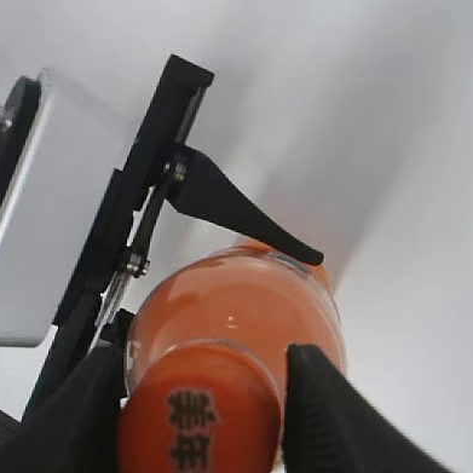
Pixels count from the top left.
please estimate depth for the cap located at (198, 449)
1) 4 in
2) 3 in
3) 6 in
1
